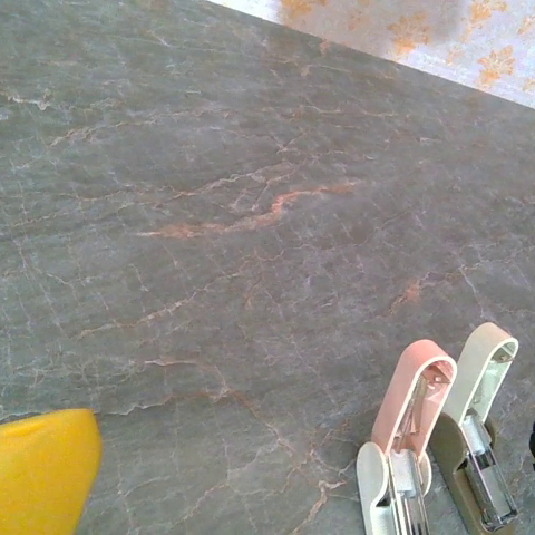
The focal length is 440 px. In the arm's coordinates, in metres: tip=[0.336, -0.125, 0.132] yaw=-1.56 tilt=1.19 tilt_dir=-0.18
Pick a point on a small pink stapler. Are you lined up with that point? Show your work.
Small pink stapler: pixel (394, 468)
Going straight down, the gripper lands at: (193, 525)
Gap right in the image ≈ 0.085 m
Gap up in the image ≈ 0.026 m
Image right, in the arm's axes = (cos(yaw), sin(yaw)) = (cos(-1.56), sin(-1.56)) = (0.011, -1.000)
Image up, in the arm's axes = (-sin(yaw), cos(yaw)) = (1.000, 0.011)
Move = gap right × image right + gap up × image up = 0.085 × (0.011, -1.000) + 0.026 × (1.000, 0.011) = (0.027, -0.085) m
New position = tip + move = (0.336, -0.125) + (0.027, -0.085) = (0.363, -0.210) m
Distance to move = √(0.027² + (-0.085)²) = 0.089 m
Lined up (within 0.02 m)? 0.089 ≥ 0.02, so no
